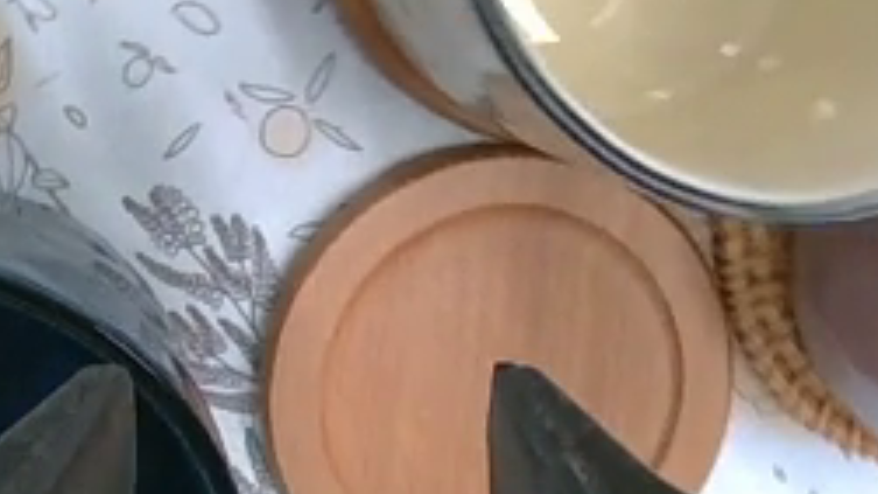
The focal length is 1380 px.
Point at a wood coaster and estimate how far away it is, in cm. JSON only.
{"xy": [487, 257], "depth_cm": 25.1}
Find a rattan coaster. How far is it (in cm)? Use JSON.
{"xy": [753, 254], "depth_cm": 26.0}
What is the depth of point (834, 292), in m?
0.239
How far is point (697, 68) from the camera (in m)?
0.245
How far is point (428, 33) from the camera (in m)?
0.199
